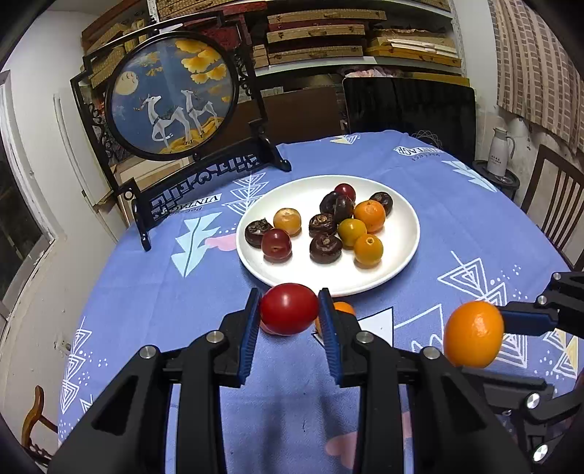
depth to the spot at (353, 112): 1022 mm
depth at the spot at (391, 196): 320 mm
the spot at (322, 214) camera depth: 320 mm
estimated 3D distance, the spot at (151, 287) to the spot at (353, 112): 1183 mm
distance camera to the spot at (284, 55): 885 mm
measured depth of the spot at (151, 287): 312 mm
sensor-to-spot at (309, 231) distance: 316 mm
